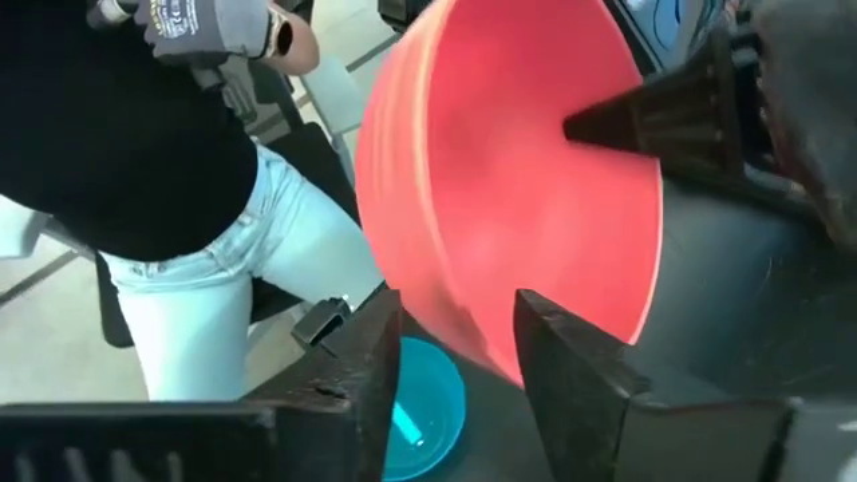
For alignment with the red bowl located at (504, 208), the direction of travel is right.
